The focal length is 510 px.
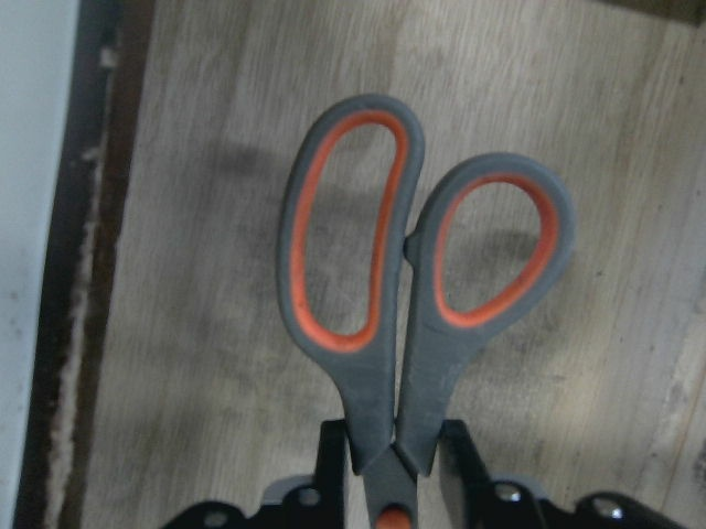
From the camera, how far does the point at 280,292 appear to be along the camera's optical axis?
13.7 cm

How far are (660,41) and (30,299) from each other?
24.3 cm

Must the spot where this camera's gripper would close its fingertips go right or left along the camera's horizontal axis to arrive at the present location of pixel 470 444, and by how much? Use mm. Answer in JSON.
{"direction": "right", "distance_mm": 18}

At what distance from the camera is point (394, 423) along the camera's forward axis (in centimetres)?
14.1

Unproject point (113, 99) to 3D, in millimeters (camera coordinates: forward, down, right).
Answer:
(181, -59, -85)

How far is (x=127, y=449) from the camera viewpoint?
7.68 inches

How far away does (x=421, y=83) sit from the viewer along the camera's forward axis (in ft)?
0.579

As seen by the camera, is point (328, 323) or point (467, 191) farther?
point (328, 323)

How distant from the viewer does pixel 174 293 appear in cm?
18.8

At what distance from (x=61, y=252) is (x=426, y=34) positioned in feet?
0.502

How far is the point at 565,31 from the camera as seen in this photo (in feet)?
0.570

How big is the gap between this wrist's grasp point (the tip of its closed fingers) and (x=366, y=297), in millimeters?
54

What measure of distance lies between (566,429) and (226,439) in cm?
12.8

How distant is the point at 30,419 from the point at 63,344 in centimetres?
3.5

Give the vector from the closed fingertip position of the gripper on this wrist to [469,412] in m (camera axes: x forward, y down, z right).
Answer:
(0.032, -0.003, 0.031)

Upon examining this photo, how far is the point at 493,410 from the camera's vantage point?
19.2 centimetres

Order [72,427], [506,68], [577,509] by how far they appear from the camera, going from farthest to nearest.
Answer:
[72,427]
[506,68]
[577,509]

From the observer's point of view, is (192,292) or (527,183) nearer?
(527,183)

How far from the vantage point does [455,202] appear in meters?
0.132

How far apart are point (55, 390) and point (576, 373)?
0.647ft

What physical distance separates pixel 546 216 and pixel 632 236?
6.9 centimetres

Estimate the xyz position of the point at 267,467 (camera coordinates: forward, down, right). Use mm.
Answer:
(192, 76, -33)

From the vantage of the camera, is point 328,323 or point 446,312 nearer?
point 446,312

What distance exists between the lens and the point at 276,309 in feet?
0.613

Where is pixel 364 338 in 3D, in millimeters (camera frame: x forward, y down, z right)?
(134, 19, 3)

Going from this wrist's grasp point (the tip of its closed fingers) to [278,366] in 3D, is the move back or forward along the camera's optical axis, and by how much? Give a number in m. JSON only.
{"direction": "forward", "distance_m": 0.029}

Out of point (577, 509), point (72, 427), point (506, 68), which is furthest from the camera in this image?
point (72, 427)
